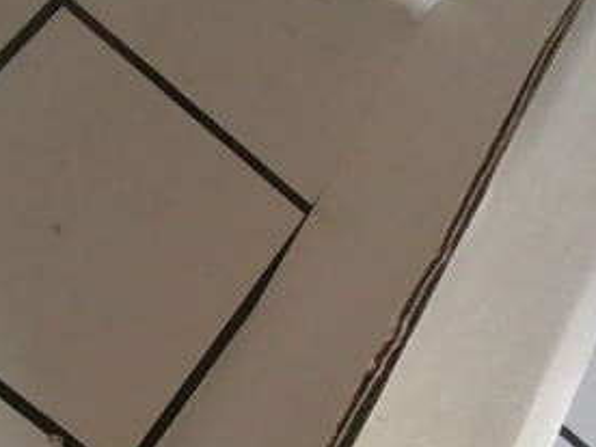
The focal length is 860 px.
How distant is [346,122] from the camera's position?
28.1cm

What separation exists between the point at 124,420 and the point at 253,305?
51mm

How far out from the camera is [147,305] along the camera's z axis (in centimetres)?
24.0

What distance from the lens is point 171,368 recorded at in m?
0.24

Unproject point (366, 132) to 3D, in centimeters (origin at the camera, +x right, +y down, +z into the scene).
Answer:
(2.0, -2.7, 26.3)

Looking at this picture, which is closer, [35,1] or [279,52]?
[35,1]

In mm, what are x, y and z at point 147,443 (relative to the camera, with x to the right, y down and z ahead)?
(-42, 61, 232)

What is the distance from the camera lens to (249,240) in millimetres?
258

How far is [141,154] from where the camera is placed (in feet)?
0.82

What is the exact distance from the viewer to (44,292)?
0.23 m

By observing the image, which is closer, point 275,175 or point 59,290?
point 59,290

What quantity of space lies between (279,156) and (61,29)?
7.6 centimetres

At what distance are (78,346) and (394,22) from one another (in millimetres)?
153

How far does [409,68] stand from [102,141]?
9.4 centimetres

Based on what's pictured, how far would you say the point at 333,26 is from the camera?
11.32 inches

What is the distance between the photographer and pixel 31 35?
243mm

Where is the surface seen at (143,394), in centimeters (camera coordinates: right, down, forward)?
(-4.3, 4.8, 23.4)

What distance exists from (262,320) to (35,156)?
3.13 inches

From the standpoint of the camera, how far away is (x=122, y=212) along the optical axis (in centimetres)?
24.3

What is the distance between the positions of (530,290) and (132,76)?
0.16 m
